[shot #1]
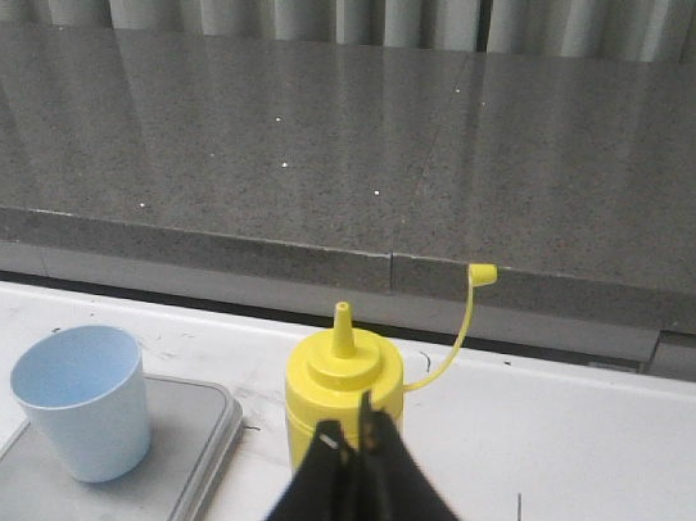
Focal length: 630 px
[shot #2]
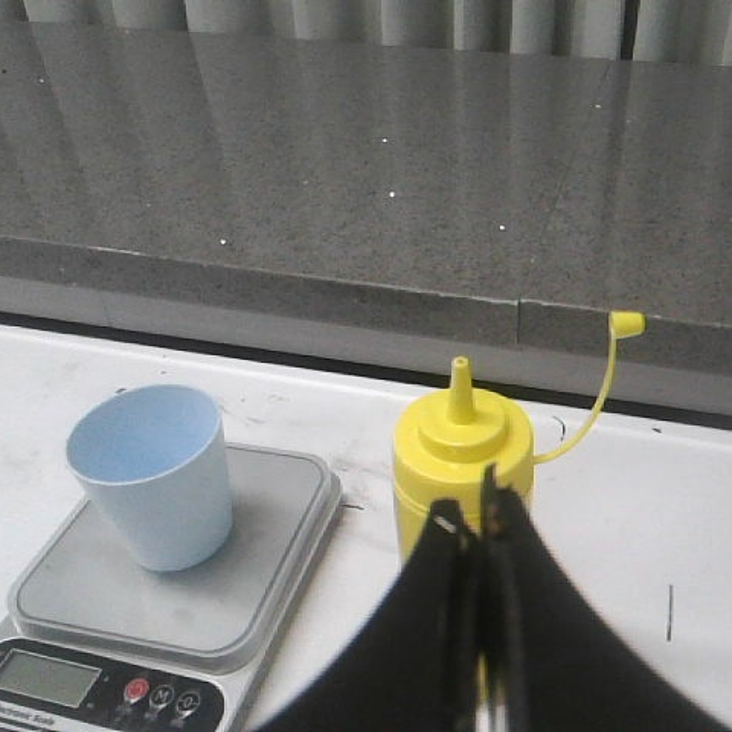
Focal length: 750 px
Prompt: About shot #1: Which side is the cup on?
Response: left

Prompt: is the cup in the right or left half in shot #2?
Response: left

